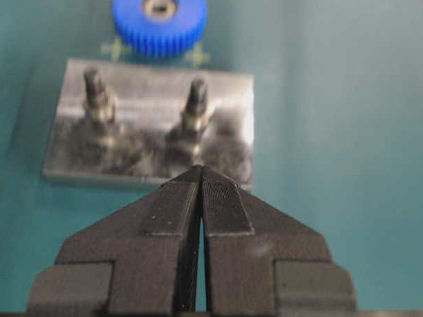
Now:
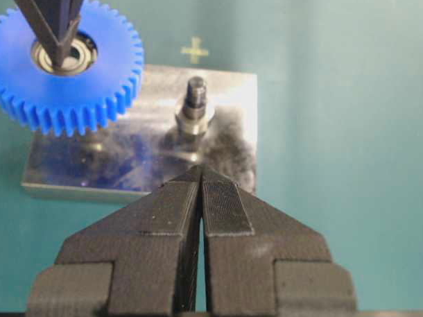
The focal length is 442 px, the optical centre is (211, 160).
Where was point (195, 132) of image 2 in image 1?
[197, 127]
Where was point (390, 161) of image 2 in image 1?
[373, 156]
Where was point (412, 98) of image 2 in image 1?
[395, 99]
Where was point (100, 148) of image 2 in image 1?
[112, 140]
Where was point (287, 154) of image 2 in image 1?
[280, 148]
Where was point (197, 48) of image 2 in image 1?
[200, 53]
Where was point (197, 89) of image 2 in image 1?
[199, 90]
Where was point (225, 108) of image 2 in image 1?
[224, 105]
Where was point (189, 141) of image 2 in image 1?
[192, 135]
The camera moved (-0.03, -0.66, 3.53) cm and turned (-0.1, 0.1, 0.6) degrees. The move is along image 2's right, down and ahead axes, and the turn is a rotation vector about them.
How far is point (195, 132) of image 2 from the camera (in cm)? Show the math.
Match in image 1: (197, 127)
Lens distortion: small
With the camera's turn undone = (197, 127) rotated by (0.1, -0.1, -0.6) degrees = (196, 126)
Disparity in y = 126 - 132 = -6 px, too small to triangulate
Depth by eye ≈ 27.9 cm
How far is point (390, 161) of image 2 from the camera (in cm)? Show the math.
Match in image 1: (373, 156)
Lens distortion: small
With the camera's turn undone = (373, 156) rotated by (0.1, -0.1, -0.6) degrees = (372, 154)
Disparity in x = 372 - 390 = -18 px
Pixels from centre = 372 - 211 = 161 px
Depth = (focal length · move right - pixels from centre · move ahead) / disparity = (442 · (-0.03) - 161 · 3.53) / (-18) = (-13.26 - 568.33) / (-18) = -581.59 / (-18) = 32.3 cm
